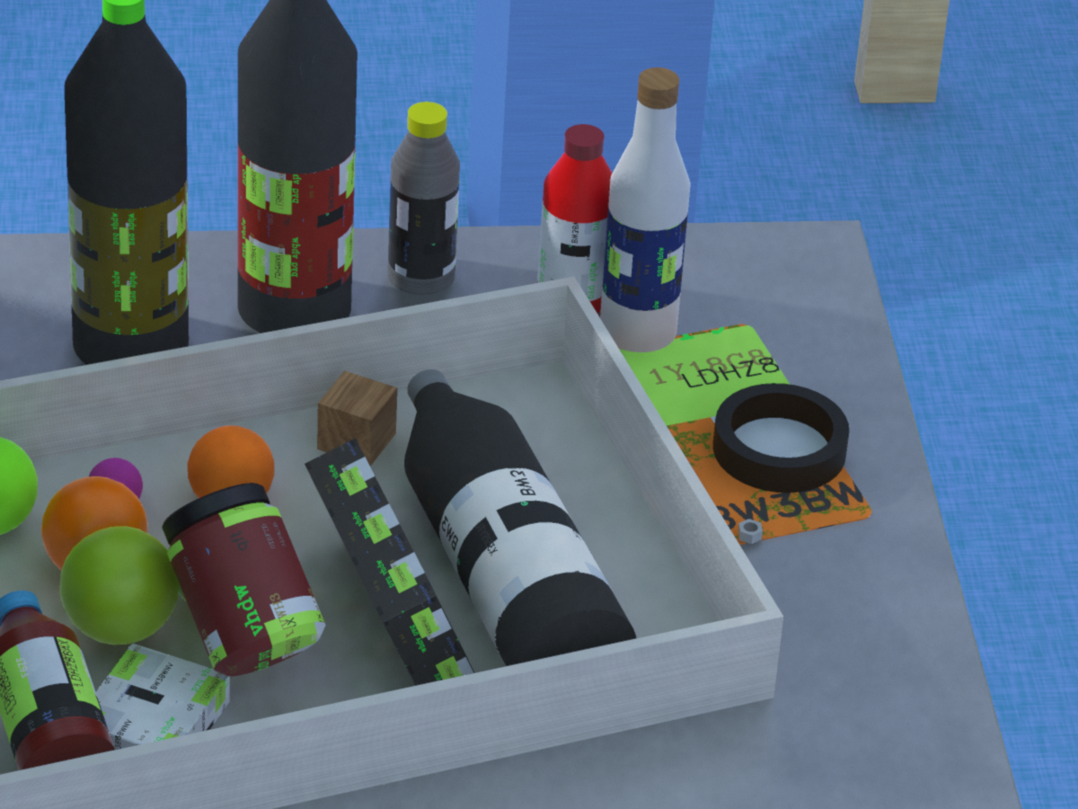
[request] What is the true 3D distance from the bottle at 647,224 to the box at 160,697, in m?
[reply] 0.55 m
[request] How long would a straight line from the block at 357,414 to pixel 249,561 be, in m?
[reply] 0.27 m
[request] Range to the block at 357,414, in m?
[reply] 2.75 m
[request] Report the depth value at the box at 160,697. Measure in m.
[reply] 2.53 m
